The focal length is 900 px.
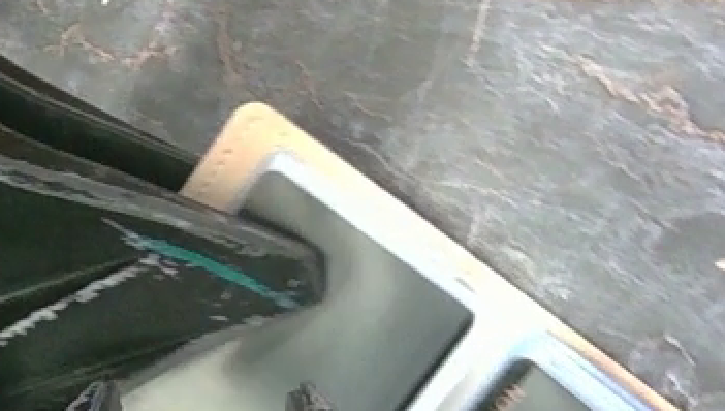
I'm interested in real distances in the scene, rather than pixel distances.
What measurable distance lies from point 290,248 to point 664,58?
3.24 inches

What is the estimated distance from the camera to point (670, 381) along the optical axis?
0.174 m

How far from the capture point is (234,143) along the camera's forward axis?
197 millimetres

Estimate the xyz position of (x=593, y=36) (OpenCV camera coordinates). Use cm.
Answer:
(4.6, -3.4, 19.7)

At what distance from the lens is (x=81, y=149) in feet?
0.592

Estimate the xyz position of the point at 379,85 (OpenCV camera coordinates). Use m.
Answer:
(0.003, -0.027, 0.214)

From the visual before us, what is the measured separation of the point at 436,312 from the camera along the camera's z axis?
19.1 centimetres

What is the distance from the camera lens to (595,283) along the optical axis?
0.602 feet

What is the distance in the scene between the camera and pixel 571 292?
185 mm

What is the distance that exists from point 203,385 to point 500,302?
0.239 ft

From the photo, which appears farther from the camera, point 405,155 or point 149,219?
point 405,155

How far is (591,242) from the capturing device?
0.610 feet

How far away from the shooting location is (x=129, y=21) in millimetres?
250

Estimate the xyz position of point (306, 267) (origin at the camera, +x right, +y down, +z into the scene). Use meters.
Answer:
(-0.012, 0.012, 0.179)

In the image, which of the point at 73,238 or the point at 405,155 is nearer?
the point at 73,238

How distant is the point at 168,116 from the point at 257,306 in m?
0.079

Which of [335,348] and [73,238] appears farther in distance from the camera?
[335,348]

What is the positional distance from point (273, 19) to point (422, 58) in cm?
4.3

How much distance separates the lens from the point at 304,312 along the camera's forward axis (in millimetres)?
203

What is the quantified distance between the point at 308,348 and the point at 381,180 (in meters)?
0.041

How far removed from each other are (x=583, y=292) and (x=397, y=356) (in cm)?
3.9
